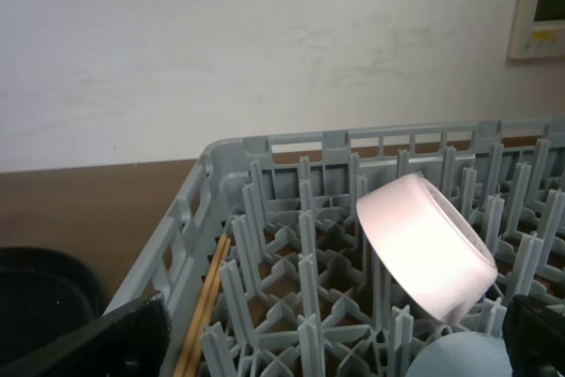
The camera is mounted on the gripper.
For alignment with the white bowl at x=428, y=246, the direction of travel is right.
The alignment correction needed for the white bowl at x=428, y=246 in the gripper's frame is 6.1cm right and 5.8cm down.
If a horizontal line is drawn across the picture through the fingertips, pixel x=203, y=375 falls below it.
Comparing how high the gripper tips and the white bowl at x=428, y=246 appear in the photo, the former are lower.
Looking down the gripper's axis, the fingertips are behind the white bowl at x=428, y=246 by 11.3cm.
